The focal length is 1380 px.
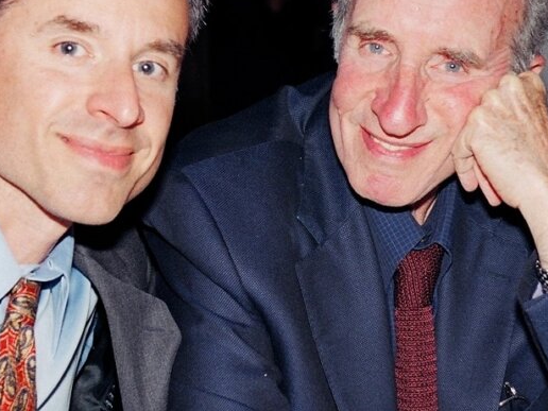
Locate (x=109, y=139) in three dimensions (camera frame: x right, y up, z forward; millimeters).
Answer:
(-188, 76, 1588)

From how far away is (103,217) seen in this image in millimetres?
1613

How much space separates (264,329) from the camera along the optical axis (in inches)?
67.7

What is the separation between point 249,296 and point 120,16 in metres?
0.38

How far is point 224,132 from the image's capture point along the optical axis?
1899mm

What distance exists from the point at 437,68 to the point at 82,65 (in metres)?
0.48

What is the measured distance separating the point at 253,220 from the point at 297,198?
0.10 metres

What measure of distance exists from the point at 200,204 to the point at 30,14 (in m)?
0.33

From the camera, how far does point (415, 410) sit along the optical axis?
179cm

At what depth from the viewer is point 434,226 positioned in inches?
73.9

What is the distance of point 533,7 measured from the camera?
6.27 ft

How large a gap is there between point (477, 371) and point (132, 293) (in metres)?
0.45

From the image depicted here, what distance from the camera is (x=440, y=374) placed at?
70.4 inches

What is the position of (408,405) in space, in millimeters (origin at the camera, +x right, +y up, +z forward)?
(174, -258, 1789)

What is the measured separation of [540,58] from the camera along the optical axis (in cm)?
197

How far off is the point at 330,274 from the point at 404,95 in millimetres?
249

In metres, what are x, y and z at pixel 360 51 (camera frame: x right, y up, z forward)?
(0.11, 0.20, 1.81)

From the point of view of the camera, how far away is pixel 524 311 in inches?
64.8
